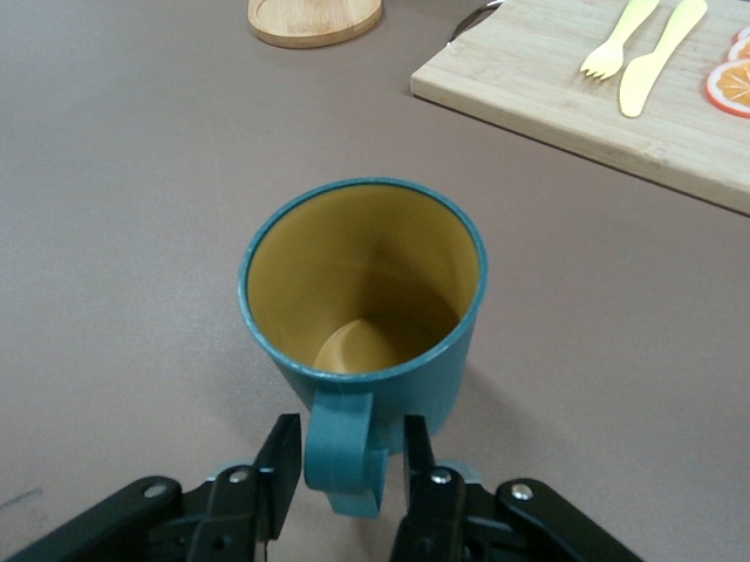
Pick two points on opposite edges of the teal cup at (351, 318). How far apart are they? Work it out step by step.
Actual size ≈ 11.1 cm
Endpoints: (309, 486), (388, 178)
Size in pixels = √((388 - 309)² + (486 - 178)²) = 318 px
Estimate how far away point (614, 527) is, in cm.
18.4
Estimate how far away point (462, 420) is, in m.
0.215
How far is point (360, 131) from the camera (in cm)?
35.0
